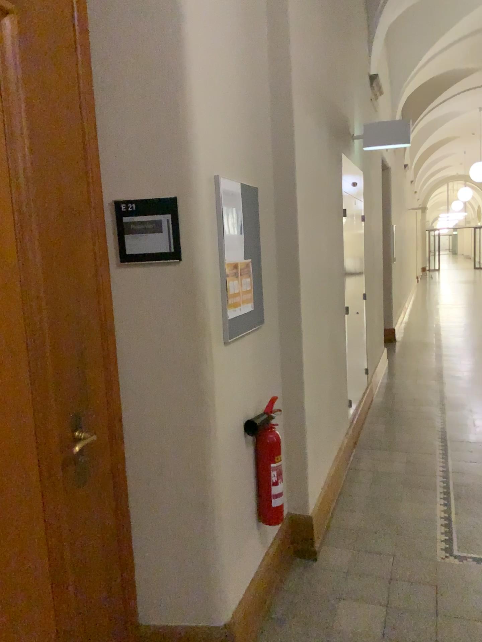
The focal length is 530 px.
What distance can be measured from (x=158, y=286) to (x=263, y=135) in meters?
1.01

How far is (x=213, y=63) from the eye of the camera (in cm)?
189

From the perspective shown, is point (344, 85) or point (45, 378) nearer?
point (45, 378)

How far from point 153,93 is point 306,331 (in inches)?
60.2

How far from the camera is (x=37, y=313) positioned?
4.77 feet

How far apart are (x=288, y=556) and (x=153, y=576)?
0.93m

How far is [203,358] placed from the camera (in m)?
1.81

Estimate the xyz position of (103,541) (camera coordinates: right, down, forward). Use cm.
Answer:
(-45, 76, 176)

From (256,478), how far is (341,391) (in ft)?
5.39

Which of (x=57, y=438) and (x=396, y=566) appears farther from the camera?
(x=396, y=566)

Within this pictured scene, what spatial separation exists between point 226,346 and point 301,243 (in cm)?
89

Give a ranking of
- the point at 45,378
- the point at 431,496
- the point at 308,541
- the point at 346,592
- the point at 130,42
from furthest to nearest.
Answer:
the point at 431,496
the point at 308,541
the point at 346,592
the point at 130,42
the point at 45,378

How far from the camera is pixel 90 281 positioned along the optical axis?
5.68ft

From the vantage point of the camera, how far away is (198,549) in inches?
74.4

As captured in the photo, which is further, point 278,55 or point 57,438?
point 278,55

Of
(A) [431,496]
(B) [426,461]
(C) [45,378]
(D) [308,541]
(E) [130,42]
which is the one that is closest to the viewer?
(C) [45,378]

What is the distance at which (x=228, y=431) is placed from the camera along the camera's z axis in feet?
6.73

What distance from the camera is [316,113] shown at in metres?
3.12

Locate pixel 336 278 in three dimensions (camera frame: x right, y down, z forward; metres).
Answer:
(0.63, -0.23, 3.46)

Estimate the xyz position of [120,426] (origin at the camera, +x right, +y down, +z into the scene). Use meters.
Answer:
(-0.42, 0.40, 1.87)

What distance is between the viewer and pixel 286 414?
2.60 m

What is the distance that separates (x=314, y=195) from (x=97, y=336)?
1.67 m

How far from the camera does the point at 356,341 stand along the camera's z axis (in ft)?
15.1
